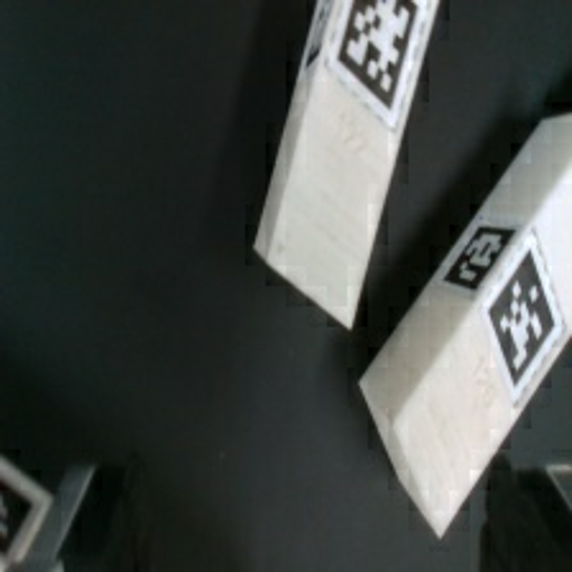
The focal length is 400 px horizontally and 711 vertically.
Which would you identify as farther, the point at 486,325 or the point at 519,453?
the point at 519,453

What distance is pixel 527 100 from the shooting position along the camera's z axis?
0.173 meters

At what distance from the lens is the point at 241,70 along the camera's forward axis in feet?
0.483

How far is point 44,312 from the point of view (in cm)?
13.8

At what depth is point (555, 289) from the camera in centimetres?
14.5

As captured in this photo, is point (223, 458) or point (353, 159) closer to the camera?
point (353, 159)

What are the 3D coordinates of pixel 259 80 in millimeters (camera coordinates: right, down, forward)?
(-11, -42, 149)

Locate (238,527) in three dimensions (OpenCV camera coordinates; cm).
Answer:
(-2.0, 5.4, 15.8)

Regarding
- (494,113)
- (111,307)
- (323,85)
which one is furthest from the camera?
(494,113)

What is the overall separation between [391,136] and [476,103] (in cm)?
6.1

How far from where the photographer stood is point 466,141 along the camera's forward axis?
0.168 m

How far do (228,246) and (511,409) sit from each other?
0.107m

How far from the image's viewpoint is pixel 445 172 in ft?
0.547

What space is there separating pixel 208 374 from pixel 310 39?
0.259 feet

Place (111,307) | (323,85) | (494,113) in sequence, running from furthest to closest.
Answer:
(494,113) → (111,307) → (323,85)

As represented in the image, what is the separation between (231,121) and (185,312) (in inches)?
1.69

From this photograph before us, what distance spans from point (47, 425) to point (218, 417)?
59 mm

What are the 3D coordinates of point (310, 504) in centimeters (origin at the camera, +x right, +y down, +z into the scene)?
(0.8, 5.1, 16.3)

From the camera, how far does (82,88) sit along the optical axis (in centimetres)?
13.7

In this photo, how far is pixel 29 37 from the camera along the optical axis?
13.2 centimetres

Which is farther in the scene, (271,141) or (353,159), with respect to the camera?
(271,141)

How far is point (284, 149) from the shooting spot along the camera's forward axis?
140 millimetres

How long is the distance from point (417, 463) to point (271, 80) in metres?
0.092
